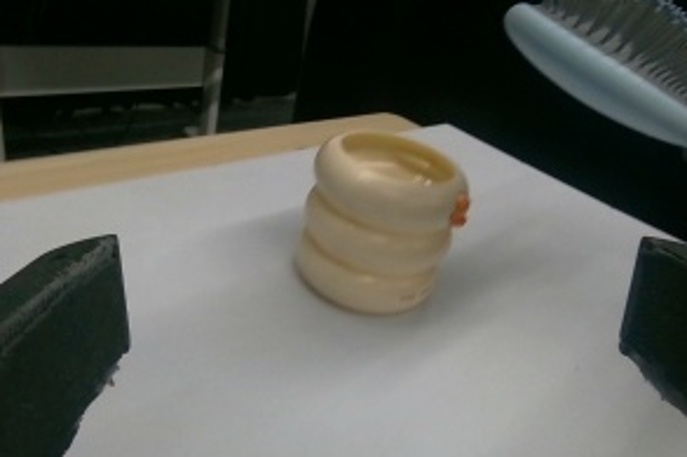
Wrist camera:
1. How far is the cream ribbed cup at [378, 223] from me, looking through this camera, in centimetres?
I'd estimate 30.6 centimetres.
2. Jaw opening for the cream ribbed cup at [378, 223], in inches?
It's about 3.9 inches across.
